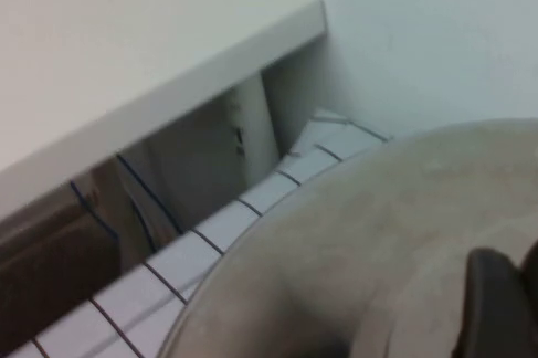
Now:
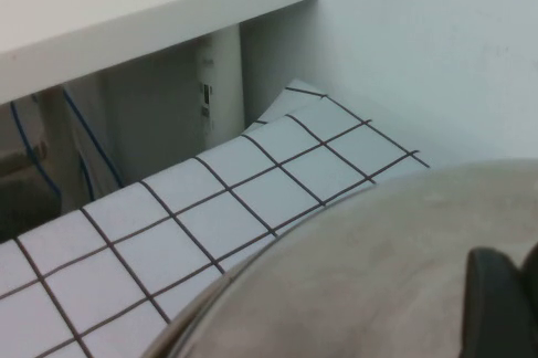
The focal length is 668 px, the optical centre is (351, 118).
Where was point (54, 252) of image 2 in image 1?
[129, 307]
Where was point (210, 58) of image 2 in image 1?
[237, 103]
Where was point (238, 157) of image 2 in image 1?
[276, 195]
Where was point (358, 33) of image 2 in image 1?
[369, 60]
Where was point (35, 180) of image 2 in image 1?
[92, 227]
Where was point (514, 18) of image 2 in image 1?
[507, 32]
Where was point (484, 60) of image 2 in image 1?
[487, 72]
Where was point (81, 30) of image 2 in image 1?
[120, 102]
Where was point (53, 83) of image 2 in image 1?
[103, 153]
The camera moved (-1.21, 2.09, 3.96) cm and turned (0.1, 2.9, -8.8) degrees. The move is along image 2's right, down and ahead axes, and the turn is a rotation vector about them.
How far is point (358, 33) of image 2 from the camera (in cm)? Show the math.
Match in image 1: (369, 60)
Lens distortion: small
With the camera's turn undone = (369, 60) rotated by (-0.1, -2.9, 8.8) degrees = (344, 62)
Disparity in y = 62 − 33 = 29 px
Pixels from centre = 62 − 118 = -56 px
Depth = (focal length × move down − pixels from centre × move ahead) / disparity = (668 × 2.09 − (-56) × 3.96) / 29 = (1396.12 − (-221.76)) / 29 = 1617.88 / 29 = 55.8 cm
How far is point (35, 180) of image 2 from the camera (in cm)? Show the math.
Match in image 1: (92, 227)
Lens distortion: small
With the camera's turn undone = (92, 227) rotated by (-0.1, -2.9, 8.8) degrees = (38, 186)
Disparity in y = 186 − 180 = 6 px, too small to triangulate
Depth by eye ≈ 173.9 cm
